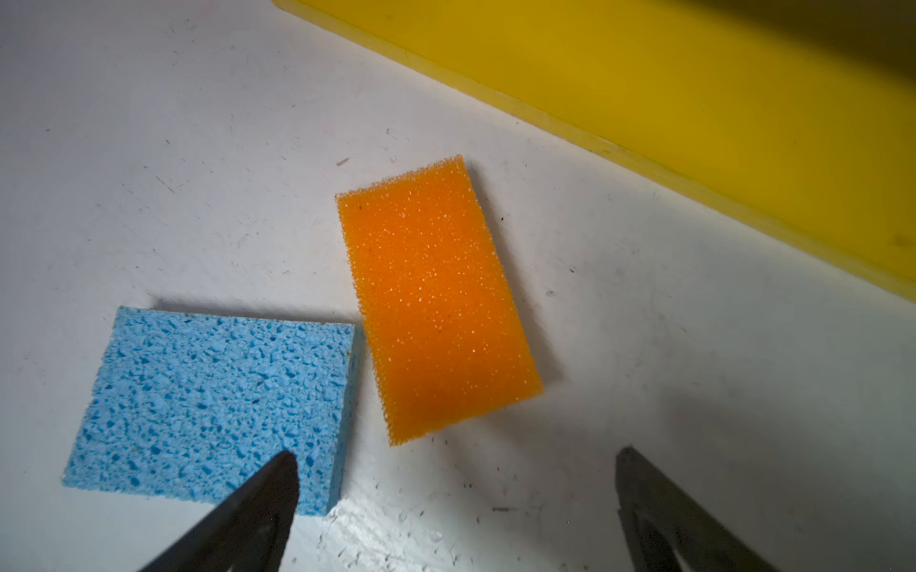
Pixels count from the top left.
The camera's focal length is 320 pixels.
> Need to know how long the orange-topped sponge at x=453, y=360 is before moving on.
11.2 centimeters
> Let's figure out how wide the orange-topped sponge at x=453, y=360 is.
6.7 centimeters
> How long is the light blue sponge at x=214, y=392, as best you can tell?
12.0 centimeters
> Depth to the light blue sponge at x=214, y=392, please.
14.7 centimeters
